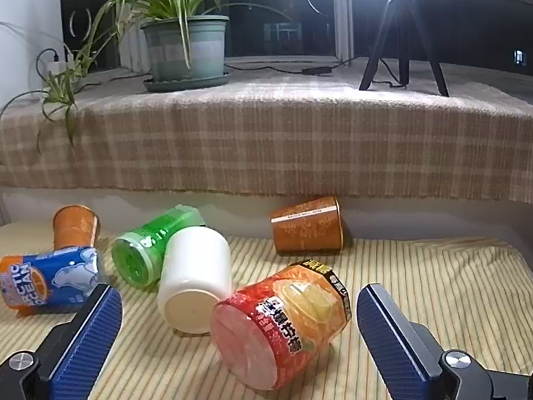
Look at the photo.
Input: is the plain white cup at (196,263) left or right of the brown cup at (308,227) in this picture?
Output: left
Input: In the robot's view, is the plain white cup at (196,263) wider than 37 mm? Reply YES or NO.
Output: YES
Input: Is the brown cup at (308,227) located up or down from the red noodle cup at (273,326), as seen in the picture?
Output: up
